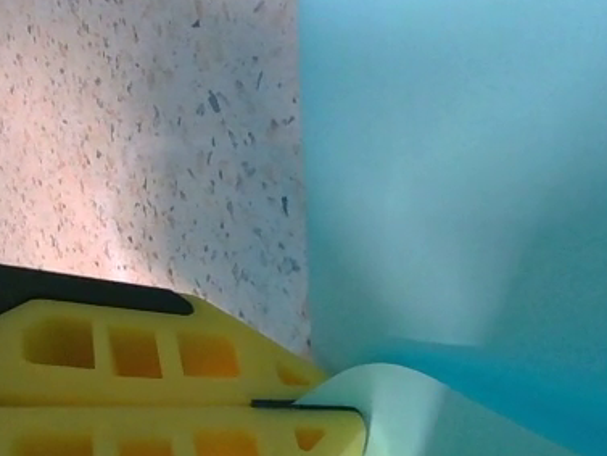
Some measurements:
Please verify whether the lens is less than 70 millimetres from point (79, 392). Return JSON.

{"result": false}

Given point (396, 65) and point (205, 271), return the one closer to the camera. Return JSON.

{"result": "point (396, 65)"}

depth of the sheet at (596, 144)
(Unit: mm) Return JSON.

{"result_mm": 71}

